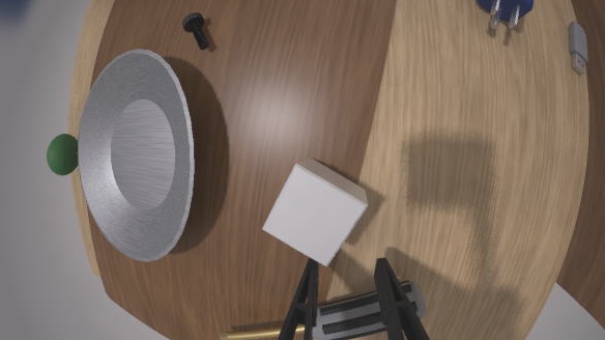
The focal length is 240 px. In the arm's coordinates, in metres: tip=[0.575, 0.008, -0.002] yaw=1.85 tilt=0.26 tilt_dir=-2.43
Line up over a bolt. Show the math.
Bolt: pixel (194, 26)
Where the gripper would land: (348, 250)
Error right in the image: about -0.095 m
Error up in the image: about 0.141 m
Image right, in the arm's axes = (cos(yaw), sin(yaw)) = (cos(1.85), sin(1.85)) = (-0.276, 0.961)
Image up, in the arm's axes = (-sin(yaw), cos(yaw)) = (-0.961, -0.276)
Move = error right * image right + error up * image up = -0.095 * (-0.276, 0.961) + 0.141 * (-0.961, -0.276) = (-0.109, -0.130) m
Target = tip + move = (0.575, 0.008) + (-0.109, -0.130) = (0.466, -0.122) m
Length of the move = sqrt((-0.109)^2 + (-0.130)^2) = 0.170 m
Already lined up (within 0.02 m)? 0.170 >= 0.02, so no
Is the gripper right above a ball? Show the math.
Ball: pixel (63, 154)
Where the gripper would land: (348, 250)
Error right in the image: about -0.258 m
Error up in the image: about 0.072 m
Image right, in the arm's axes = (cos(yaw), sin(yaw)) = (cos(1.85), sin(1.85)) = (-0.276, 0.961)
Image up, in the arm's axes = (-sin(yaw), cos(yaw)) = (-0.961, -0.276)
Move = error right * image right + error up * image up = -0.258 * (-0.276, 0.961) + 0.072 * (-0.961, -0.276) = (0.002, -0.268) m
Target = tip + move = (0.575, 0.008) + (0.002, -0.268) = (0.577, -0.260) m
Length of the move = sqrt(0.002^2 + (-0.268)^2) = 0.268 m
Lined up (within 0.02 m)? 0.268 >= 0.02, so no
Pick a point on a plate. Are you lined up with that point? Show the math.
Plate: pixel (137, 154)
Where the gripper would land: (348, 250)
Error right in the image: about -0.154 m
Error up in the image: about 0.061 m
Image right, in the arm's axes = (cos(yaw), sin(yaw)) = (cos(1.85), sin(1.85)) = (-0.276, 0.961)
Image up, in the arm's axes = (-sin(yaw), cos(yaw)) = (-0.961, -0.276)
Move = error right * image right + error up * image up = -0.154 * (-0.276, 0.961) + 0.061 * (-0.961, -0.276) = (-0.016, -0.165) m
Target = tip + move = (0.575, 0.008) + (-0.016, -0.165) = (0.559, -0.157) m
Length of the move = sqrt((-0.016)^2 + (-0.165)^2) = 0.166 m
Lined up (within 0.02 m)? 0.166 >= 0.02, so no
